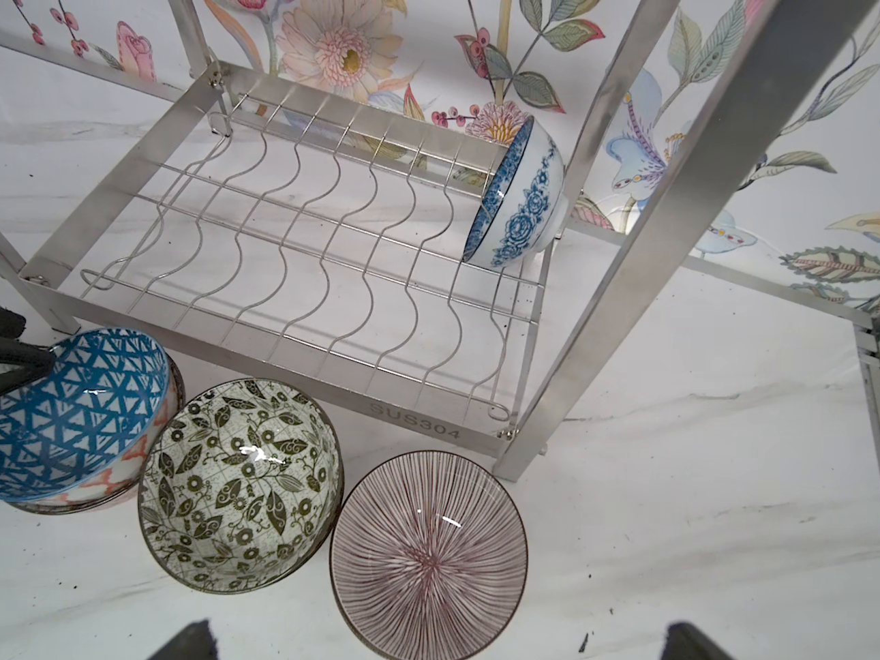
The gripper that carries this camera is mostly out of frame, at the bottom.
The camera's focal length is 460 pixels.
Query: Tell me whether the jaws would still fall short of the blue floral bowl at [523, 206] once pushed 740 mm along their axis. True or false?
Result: false
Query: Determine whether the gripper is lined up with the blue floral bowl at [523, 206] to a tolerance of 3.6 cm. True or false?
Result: false
